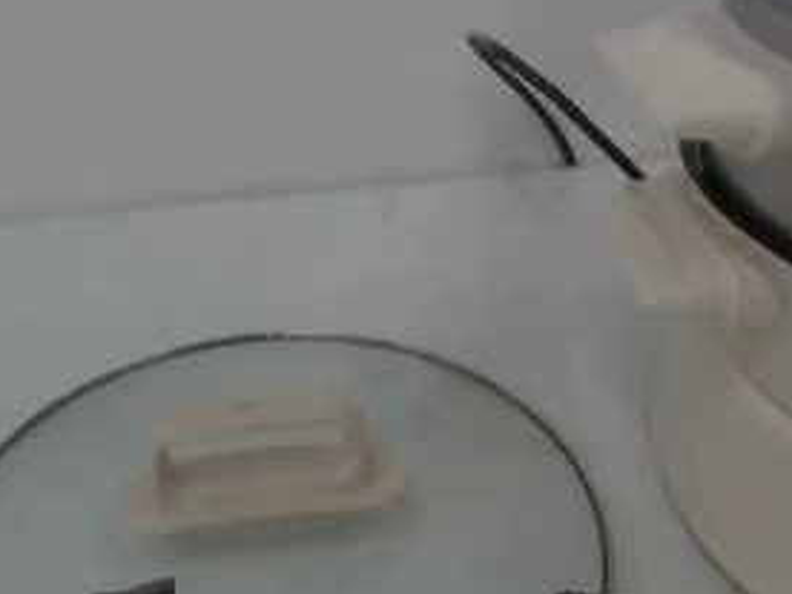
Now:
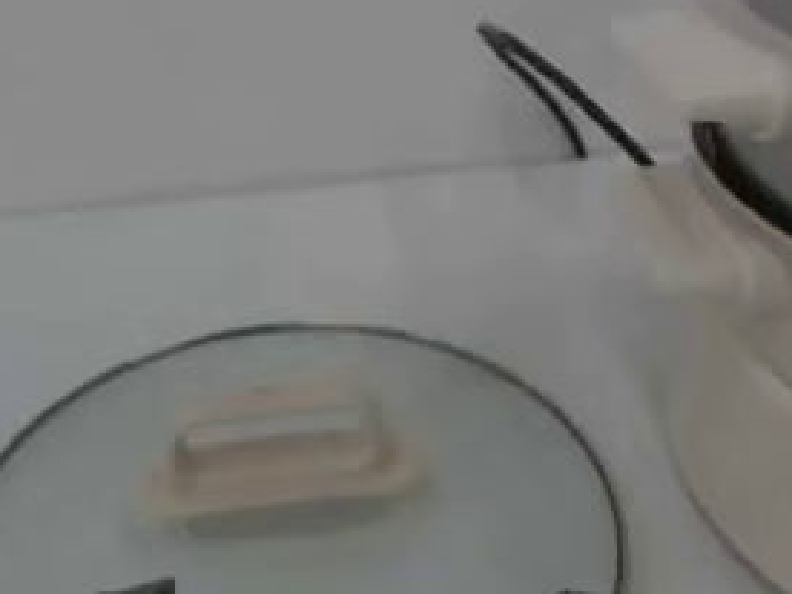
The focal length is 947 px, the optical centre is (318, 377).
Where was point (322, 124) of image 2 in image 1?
[311, 133]
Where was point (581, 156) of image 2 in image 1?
[570, 165]
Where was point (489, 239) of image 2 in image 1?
[477, 250]
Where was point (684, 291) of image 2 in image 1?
[670, 308]
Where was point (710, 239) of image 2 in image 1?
[696, 257]
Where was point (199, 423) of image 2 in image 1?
[182, 436]
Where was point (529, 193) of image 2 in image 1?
[518, 204]
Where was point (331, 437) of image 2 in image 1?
[315, 452]
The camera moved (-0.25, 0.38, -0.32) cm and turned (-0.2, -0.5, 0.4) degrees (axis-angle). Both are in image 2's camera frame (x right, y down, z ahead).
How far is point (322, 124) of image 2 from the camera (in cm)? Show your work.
In image 1: (311, 133)
Lens distortion: small
With the camera's turn undone = (311, 133) rotated by (0.2, 0.5, -0.4) degrees = (318, 130)
Parallax in y = 130 - 124 = 6 px, too small to triangulate
Depth by eye: about 61.6 cm
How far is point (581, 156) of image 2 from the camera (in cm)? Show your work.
In image 1: (570, 165)
Lens distortion: small
With the camera's turn undone = (570, 165) rotated by (0.2, 0.5, -0.4) degrees = (578, 159)
Parallax in x = 578 - 581 = -3 px, too small to triangulate
Depth by eye: about 64.5 cm
